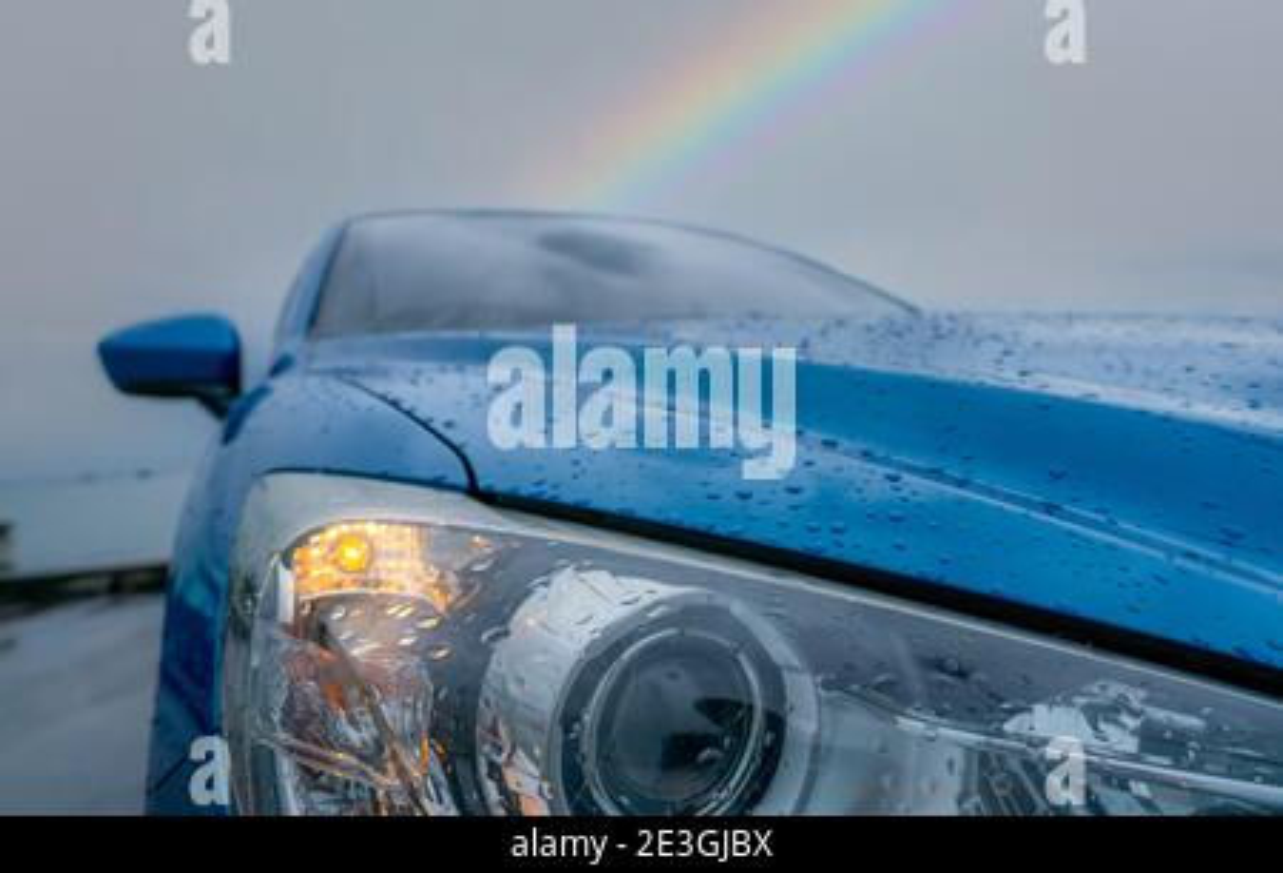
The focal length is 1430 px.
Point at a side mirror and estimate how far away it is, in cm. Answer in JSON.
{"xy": [178, 360], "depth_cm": 250.1}
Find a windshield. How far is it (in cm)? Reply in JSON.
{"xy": [563, 278], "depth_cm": 250.9}
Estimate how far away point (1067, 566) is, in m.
1.305
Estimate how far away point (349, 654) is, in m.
1.340
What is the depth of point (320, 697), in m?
1.343
